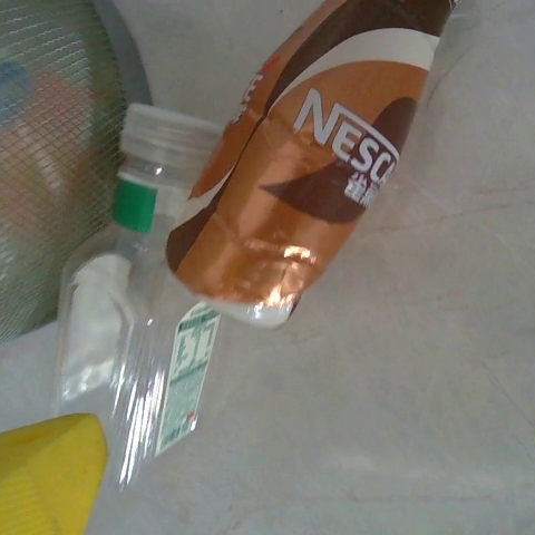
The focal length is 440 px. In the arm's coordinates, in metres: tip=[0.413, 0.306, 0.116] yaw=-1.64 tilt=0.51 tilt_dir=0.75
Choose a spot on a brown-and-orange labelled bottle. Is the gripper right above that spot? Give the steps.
Brown-and-orange labelled bottle: pixel (309, 151)
Spot straight below the gripper: (411, 326)
Gap right in the image ≈ -0.020 m
Gap up in the image ≈ 0.065 m
Image right, in the arm's axes = (cos(yaw), sin(yaw)) = (cos(-1.64), sin(-1.64)) = (-0.069, -0.998)
Image up, in the arm's axes = (-sin(yaw), cos(yaw)) = (0.998, -0.069)
Move = gap right · image right + gap up · image up = -0.020 · (-0.069, -0.998) + 0.065 · (0.998, -0.069) = (0.066, 0.015) m
Target = tip + move = (0.413, 0.306) + (0.066, 0.015) = (0.479, 0.321) m
Length of the move = √(0.066² + 0.015²) = 0.068 m
Lined up (within 0.02 m)? 0.068 ≥ 0.02, so no
